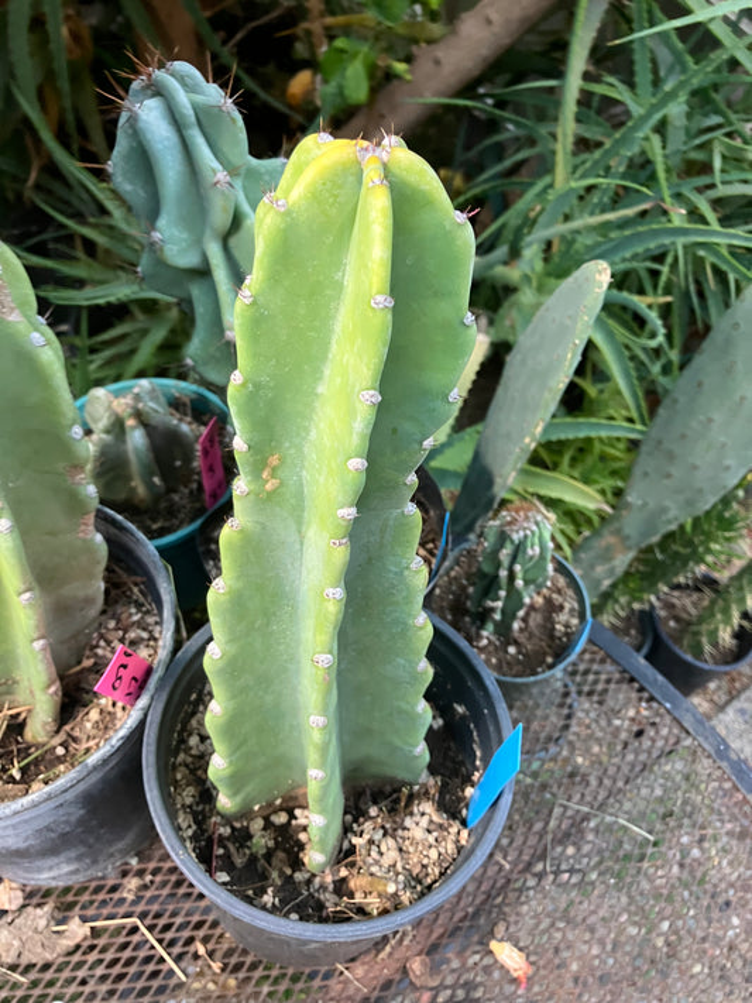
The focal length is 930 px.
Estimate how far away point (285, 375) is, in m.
0.360
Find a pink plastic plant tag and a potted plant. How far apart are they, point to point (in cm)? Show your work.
Pink plastic plant tag: at (212, 464), depth: about 63.4 cm
Potted plant: at (330, 533), depth: about 35.7 cm
Offset across the image: about 10.1 cm
Depth offset = 63.4 - 35.7 = 27.7 cm
Distance = sqrt(offset across the image^2 + depth offset^2) = sqrt(10.1^2 + 27.7^2) = 29.5 cm
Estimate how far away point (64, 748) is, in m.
0.522
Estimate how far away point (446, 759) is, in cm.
55.2
